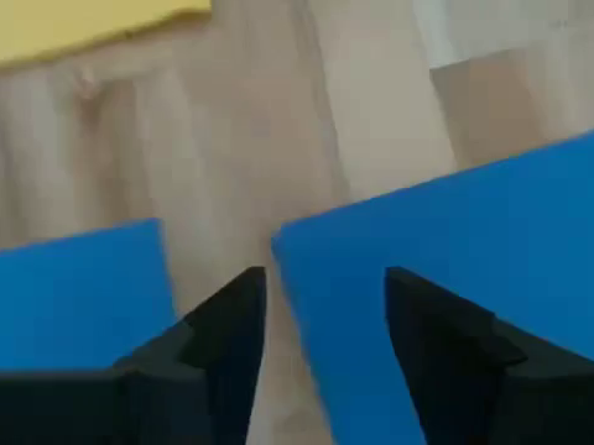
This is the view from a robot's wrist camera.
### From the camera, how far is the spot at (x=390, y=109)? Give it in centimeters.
13.5 cm

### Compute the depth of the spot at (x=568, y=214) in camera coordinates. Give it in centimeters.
13.4 cm

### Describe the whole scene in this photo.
The camera looks down on a light wooden surface made of planks, with two flat blue pieces lying on it and part of a yellow piece at the top left. Two dark gripper fingers reach in from the bottom of the view. The picture is somewhat blurry.

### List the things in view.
There are two flat blue pieces, part of a yellow piece, a wooden plank surface and two dark gripper fingers.

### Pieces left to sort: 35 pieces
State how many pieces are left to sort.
There are 35 pieces left to sort.

